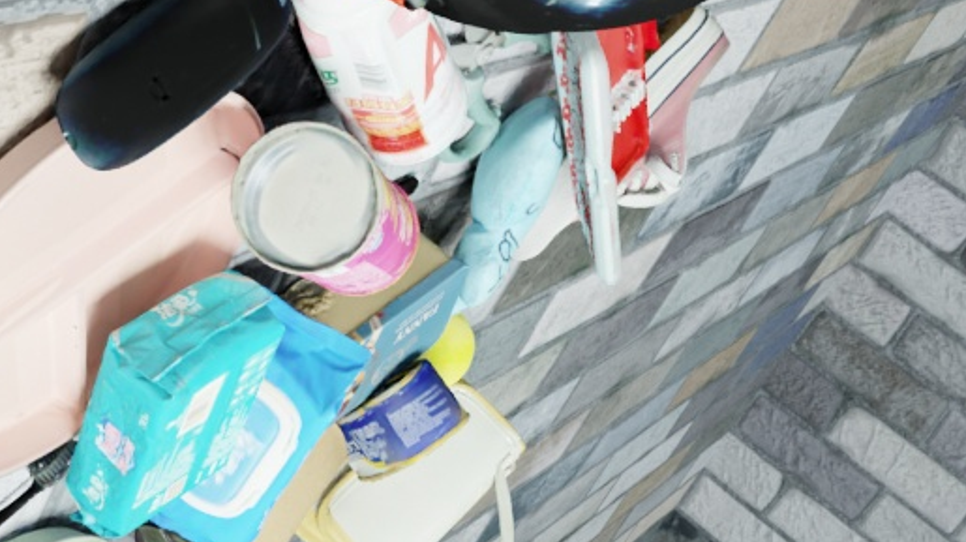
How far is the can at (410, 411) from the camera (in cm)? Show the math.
Edges: (350, 461), (450, 385)
True size across the line of sight ≈ 8.4 cm
Size in the image = sqrt((450 - 350)^2 + (461 - 385)^2) = 126 px
Focal length ≈ 1720 px
Distance from the camera = focal length * true size / size in the image = 1720 * 8.4 / 126 = 114.7 cm
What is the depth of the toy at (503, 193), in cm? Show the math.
Edges: (560, 119), (458, 305)
True size across the line of sight ≈ 14.0 cm
Size in the image = sqrt((560 - 458)^2 + (305 - 119)^2) = 212 px
Distance from the camera = focal length * true size / size in the image = 1720 * 14.0 / 212 = 113.6 cm
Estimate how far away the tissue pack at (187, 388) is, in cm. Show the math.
Edges: (228, 271), (111, 537)
True size across the line of sight ≈ 14.7 cm
Size in the image = sqrt((228 - 111)^2 + (537 - 271)^2) = 291 px
Distance from the camera = focal length * true size / size in the image = 1720 * 14.7 / 291 = 86.9 cm
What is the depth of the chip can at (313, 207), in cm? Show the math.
Edges: (230, 210), (415, 210)
True size across the line of sight ≈ 9.3 cm
Size in the image = 415 - 230 = 185 px
Distance from the camera = focal length * true size / size in the image = 1720 * 9.3 / 185 = 86.5 cm
